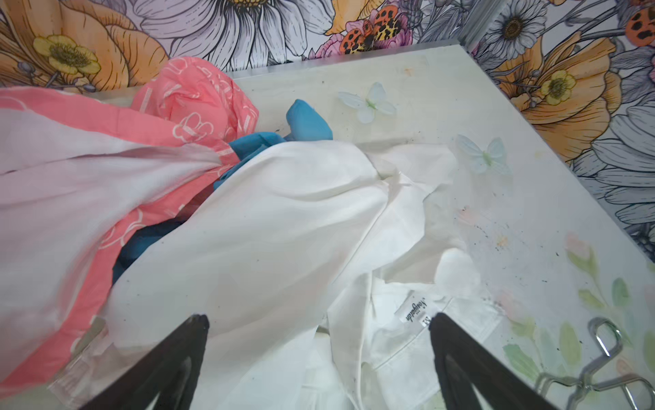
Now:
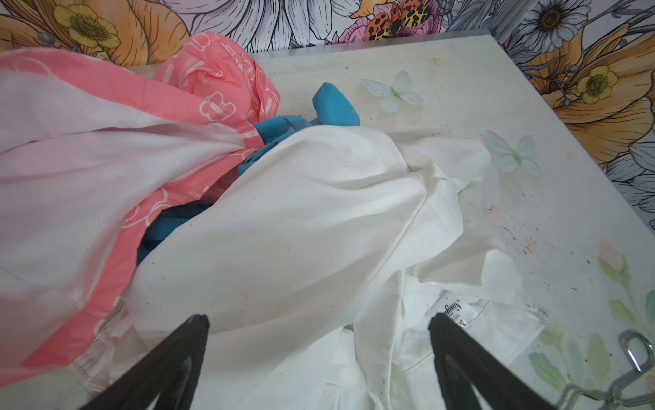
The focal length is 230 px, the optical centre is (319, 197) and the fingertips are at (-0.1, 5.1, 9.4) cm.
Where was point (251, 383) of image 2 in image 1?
[224, 389]
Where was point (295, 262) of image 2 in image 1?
[264, 272]
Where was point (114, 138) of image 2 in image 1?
[90, 164]
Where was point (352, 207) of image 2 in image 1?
[317, 217]
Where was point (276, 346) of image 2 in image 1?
[246, 352]
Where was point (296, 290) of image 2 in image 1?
[266, 298]
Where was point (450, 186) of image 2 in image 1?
[415, 191]
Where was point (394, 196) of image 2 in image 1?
[356, 204]
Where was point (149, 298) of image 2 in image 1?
[126, 314]
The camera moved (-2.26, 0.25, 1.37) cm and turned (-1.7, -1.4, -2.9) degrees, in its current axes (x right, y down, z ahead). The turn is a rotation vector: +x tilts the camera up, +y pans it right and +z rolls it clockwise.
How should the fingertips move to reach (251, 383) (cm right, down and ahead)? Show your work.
Same point in image 1: (224, 389)
Lens distortion: small
Without the rotation = (224, 389) rotated by (1.7, 1.4, 2.9) degrees = (224, 371)
Parallax in x = 224 - 251 = -27 px
Pixels from centre = 224 - 319 = -95 px
Depth = (focal length * move right - pixels from centre * move ahead) / parallax = (230 * (-2.26) - (-95) * 1.37) / (-27) = (-519.8 - (-130.15)) / (-27) = -389.65 / (-27) = 14.4 cm
Right of the camera ~ -4.2 cm
Down from the camera ~ 10.9 cm
Offset = (right, down, depth) - fingertips = (-4.2, 10.9, 14.4) - (-0.1, 5.1, 9.4) = (-4.1, 5.8, 5.0) cm
Between the fingers? no
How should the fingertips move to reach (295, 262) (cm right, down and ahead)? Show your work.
Same point in image 1: (264, 272)
Lens distortion: small
Without the rotation = (264, 272) rotated by (1.7, 1.4, 2.9) degrees = (267, 261)
Parallax in x = 267 - 295 = -28 px
Pixels from centre = 267 - 319 = -52 px
Depth = (focal length * move right - pixels from centre * move ahead) / parallax = (230 * (-2.26) - (-52) * 1.37) / (-28) = (-519.8 - (-71.24)) / (-28) = -448.56 / (-28) = 16.0 cm
Right of the camera ~ -1.7 cm
Down from the camera ~ 4.3 cm
Offset = (right, down, depth) - fingertips = (-1.7, 4.3, 16.0) - (-0.1, 5.1, 9.4) = (-1.6, -0.8, 6.6) cm
Between the fingers? no
